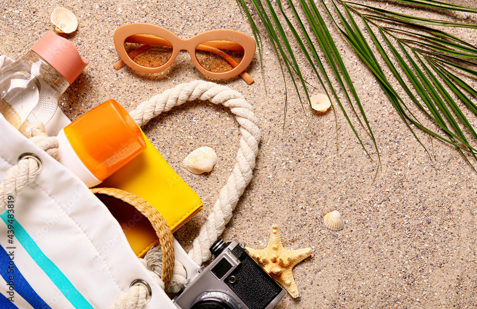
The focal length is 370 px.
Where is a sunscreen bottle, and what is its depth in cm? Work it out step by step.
Location: (99, 142)
Edge pixels: (65, 166), (133, 119)
Size in the image = sqrt((133 - 65)^2 + (166 - 119)^2) = 83 px
True size: about 7.5 cm
Depth = focal length * true size / size in the image = 370 * 7.5 / 83 = 33.4 cm
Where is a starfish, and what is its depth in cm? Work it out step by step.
Location: (279, 260)
Edge pixels: (270, 233), (297, 296)
Size in the image = sqrt((297 - 270)^2 + (296 - 233)^2) = 69 px
True size: about 7.4 cm
Depth = focal length * true size / size in the image = 370 * 7.4 / 69 = 39.7 cm
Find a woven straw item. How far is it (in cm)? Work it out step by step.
Location: (155, 224)
Edge pixels: (113, 188), (173, 270)
Size in the image = sqrt((173 - 113)^2 + (270 - 188)^2) = 102 px
True size: about 9.2 cm
Depth = focal length * true size / size in the image = 370 * 9.2 / 102 = 33.4 cm
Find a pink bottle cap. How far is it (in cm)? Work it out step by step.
Location: (60, 55)
Edge pixels: (40, 38), (80, 72)
Size in the image = sqrt((80 - 40)^2 + (72 - 38)^2) = 52 px
True size: about 5.2 cm
Depth = focal length * true size / size in the image = 370 * 5.2 / 52 = 37.0 cm
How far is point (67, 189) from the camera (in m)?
0.312
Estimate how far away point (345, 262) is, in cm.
41.7
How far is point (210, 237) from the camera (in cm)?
39.2
